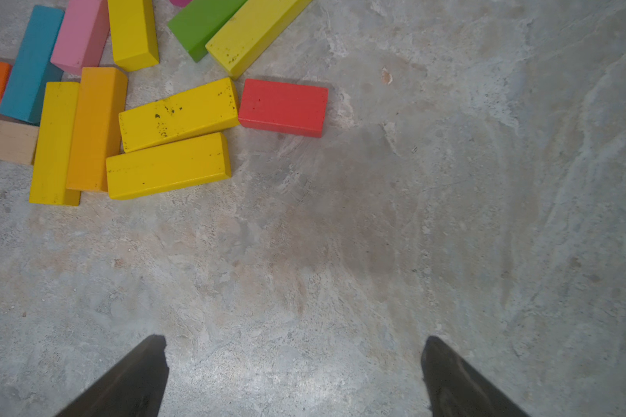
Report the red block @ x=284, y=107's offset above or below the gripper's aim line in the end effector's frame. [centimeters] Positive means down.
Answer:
-5.8
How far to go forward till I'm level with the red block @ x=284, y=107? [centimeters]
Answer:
12.9
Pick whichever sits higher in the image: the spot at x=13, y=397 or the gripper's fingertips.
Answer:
The gripper's fingertips.
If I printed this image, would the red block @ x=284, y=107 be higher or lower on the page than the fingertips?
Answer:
Higher.
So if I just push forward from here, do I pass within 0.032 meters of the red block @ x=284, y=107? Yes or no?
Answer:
No.
